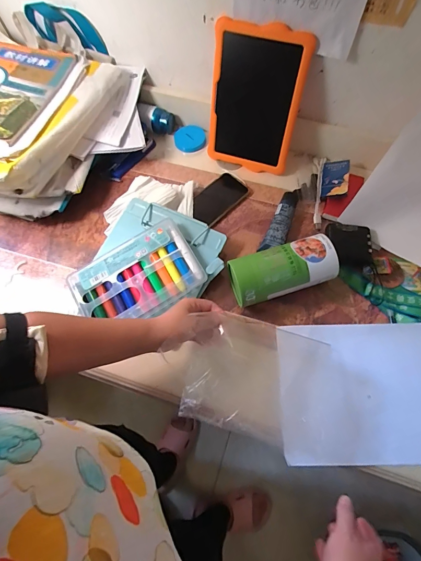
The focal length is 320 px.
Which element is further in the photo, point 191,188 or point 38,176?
point 191,188

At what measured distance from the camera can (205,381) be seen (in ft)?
1.61

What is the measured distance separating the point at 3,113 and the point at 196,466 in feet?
3.77

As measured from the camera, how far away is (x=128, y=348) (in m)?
0.45

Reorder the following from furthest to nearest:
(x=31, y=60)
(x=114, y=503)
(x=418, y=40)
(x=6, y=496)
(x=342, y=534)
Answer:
1. (x=31, y=60)
2. (x=418, y=40)
3. (x=342, y=534)
4. (x=114, y=503)
5. (x=6, y=496)

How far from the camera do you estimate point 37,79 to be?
606 millimetres

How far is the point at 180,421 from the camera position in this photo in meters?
1.17

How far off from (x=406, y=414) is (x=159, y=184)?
1.985ft

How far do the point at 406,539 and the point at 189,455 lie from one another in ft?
2.18

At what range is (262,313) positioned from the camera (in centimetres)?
57.8

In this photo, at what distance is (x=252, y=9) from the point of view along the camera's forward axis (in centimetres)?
49.6

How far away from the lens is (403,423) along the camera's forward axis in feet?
1.63

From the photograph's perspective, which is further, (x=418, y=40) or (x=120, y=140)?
(x=120, y=140)

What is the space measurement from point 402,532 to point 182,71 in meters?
1.30

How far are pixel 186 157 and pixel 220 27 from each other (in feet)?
0.88

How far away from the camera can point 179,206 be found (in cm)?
65.4

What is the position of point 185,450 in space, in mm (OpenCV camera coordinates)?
(-83, 585, 1164)

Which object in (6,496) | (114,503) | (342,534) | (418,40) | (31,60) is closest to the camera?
(6,496)

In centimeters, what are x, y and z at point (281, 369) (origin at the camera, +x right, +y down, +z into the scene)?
(12.2, 14.7, 54.2)

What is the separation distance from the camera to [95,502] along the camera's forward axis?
0.24 meters

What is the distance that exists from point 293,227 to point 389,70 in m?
0.32

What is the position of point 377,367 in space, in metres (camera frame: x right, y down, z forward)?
(0.281, 0.143, 0.528)

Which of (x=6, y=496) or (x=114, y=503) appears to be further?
(x=114, y=503)
